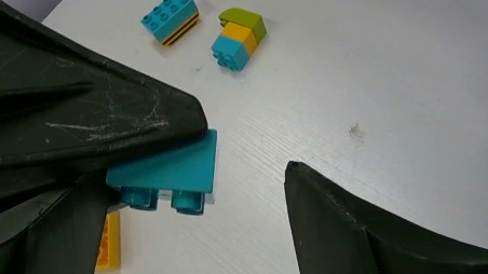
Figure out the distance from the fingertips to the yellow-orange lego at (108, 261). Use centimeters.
29.7 centimeters
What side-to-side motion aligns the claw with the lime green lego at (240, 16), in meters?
Right: 0.048 meters
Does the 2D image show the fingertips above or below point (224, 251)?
Above
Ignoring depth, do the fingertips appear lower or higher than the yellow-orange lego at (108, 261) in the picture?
Higher
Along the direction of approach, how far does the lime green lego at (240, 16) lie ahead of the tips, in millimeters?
311 millimeters
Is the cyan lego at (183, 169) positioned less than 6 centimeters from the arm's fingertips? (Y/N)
Y
